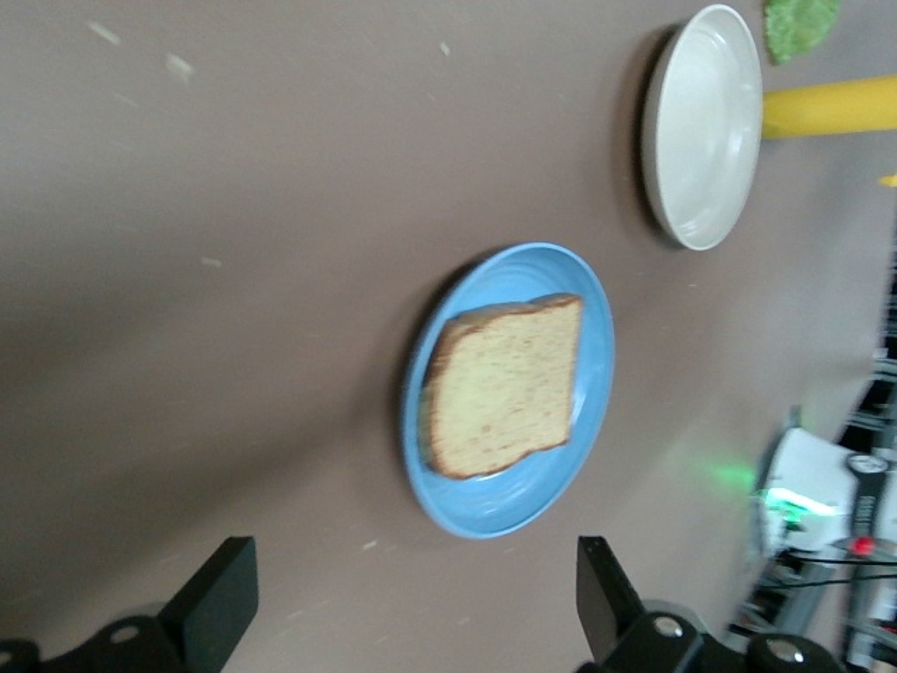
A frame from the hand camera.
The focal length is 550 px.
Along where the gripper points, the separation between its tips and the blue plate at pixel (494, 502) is 22cm.
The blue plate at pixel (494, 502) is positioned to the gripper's right.
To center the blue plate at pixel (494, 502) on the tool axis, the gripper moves 4cm to the right and 7cm down.
